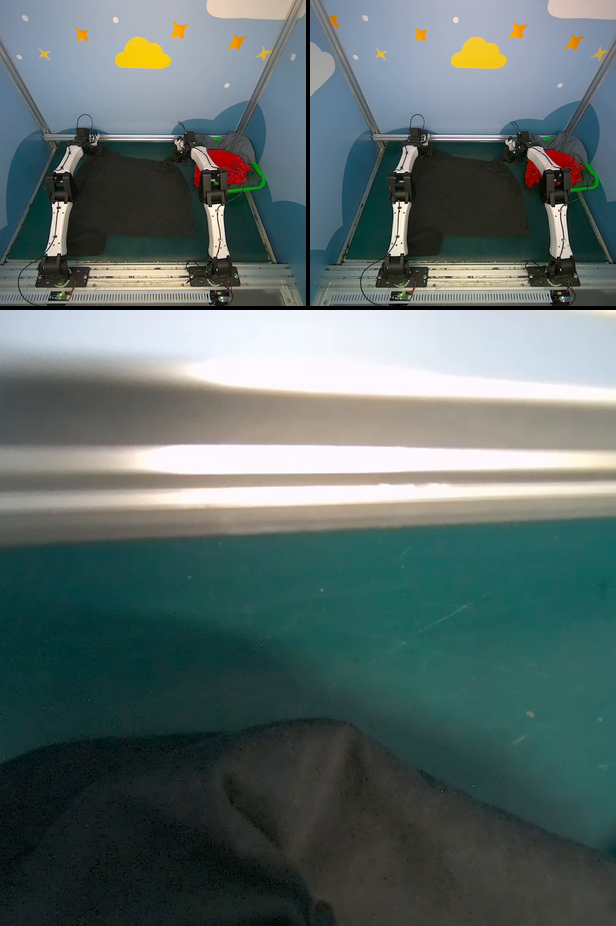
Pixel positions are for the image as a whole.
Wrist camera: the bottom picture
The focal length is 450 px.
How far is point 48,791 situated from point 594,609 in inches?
7.26

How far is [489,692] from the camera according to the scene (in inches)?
5.87

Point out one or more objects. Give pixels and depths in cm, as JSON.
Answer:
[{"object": "aluminium rail", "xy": [289, 503], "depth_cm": 14.4}, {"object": "black cloth", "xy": [395, 854], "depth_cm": 11.6}]

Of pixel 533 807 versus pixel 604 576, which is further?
pixel 604 576

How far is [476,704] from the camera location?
14.7 centimetres

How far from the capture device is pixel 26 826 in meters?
0.101

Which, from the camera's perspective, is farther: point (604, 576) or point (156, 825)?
point (604, 576)

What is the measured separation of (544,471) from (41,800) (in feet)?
0.599

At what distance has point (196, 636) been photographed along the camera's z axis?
126mm

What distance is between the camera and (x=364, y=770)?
11.8cm

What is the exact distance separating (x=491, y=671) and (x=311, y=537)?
2.84 inches

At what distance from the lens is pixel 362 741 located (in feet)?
0.389

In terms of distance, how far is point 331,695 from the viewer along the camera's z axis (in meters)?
0.134

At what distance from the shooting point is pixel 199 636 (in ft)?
0.415

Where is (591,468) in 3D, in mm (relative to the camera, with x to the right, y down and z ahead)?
(103, -50, 171)

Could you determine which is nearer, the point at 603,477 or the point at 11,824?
the point at 11,824

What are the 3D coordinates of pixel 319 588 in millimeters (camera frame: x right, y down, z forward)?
(3, -8, 140)

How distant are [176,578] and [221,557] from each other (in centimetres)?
1.5
